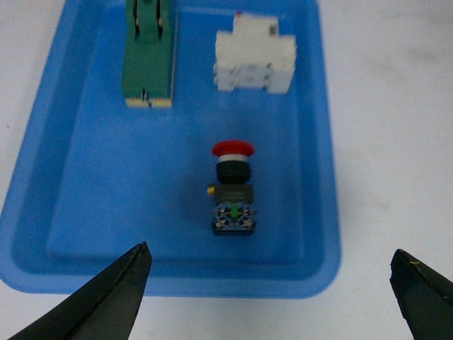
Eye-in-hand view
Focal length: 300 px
Input: Which side of the gripper, from the camera's view, would a correct description put the green-and-cream switch at (x=150, y=60) on, right or left?
Output: Left.
Input: After exchanging the two side halves of this picture, would the right half contain the part of the blue tray at (x=90, y=187)?
Output: Yes.
Input: With only rightward moves allowed in the camera's view, which of the green-and-cream switch at (x=150, y=60) or the white block at (x=254, y=63) should be moved to close the gap between them?
Output: The green-and-cream switch.
Input: If this photo were flipped upside down, would the button at (x=233, y=190) appear below the green-and-cream switch at (x=150, y=60)?
Output: No.
Input: Were the blue tray at (x=90, y=187) exchanged with an item placed at the very middle of the picture, in which direction, left or right, would the item be carried?
Output: Left.
